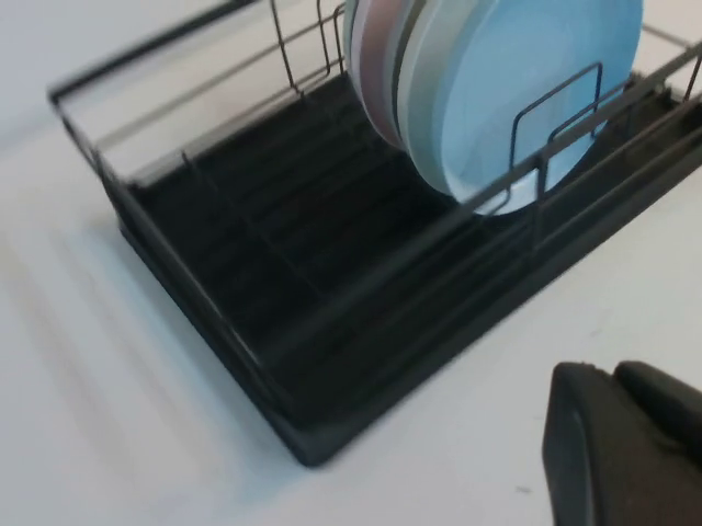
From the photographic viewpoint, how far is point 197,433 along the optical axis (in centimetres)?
44.8

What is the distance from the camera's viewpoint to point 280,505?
1.331 feet

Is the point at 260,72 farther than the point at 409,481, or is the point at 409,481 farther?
the point at 260,72

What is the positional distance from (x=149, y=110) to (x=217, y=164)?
137 millimetres

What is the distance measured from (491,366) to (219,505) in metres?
0.19

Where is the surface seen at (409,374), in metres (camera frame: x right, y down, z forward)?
(0.041, 0.064, 0.414)

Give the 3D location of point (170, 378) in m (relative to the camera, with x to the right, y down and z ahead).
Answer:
(-0.125, 0.077, 0.479)

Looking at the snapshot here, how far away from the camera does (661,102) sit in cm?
52.7

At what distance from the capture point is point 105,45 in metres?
0.68

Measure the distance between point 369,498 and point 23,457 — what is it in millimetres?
248

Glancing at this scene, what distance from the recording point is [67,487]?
1.463ft

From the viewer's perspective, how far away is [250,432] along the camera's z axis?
1.443ft

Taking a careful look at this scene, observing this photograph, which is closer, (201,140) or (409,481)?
(409,481)

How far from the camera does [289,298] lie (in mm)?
481

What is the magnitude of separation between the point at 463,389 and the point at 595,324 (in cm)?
9.4

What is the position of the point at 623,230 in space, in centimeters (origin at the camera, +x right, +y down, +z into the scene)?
(19.6, -2.9, 47.0)

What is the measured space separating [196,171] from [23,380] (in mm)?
222

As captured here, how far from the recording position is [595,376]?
10.5 cm

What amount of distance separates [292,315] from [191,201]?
0.543 feet

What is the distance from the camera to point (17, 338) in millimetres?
533

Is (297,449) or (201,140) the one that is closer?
(297,449)

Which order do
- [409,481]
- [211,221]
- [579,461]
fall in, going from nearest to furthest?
[579,461], [409,481], [211,221]

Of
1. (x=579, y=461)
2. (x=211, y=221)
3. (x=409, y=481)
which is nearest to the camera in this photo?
(x=579, y=461)
